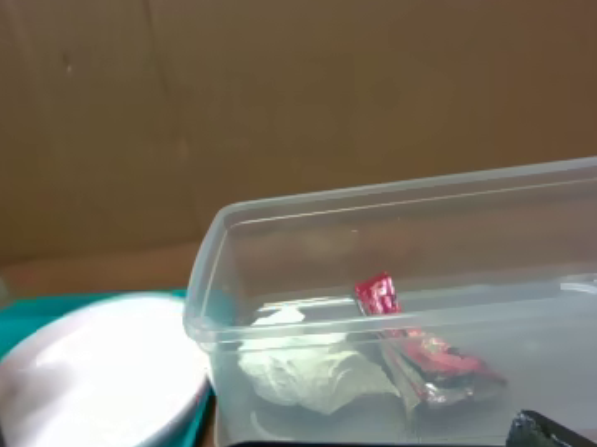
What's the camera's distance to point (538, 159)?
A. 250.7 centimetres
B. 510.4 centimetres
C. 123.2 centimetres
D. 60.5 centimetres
D.
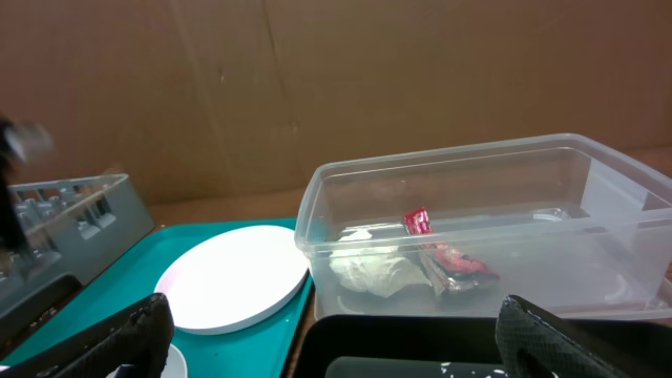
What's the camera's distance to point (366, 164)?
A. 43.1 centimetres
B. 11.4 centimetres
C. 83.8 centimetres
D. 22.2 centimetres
A.
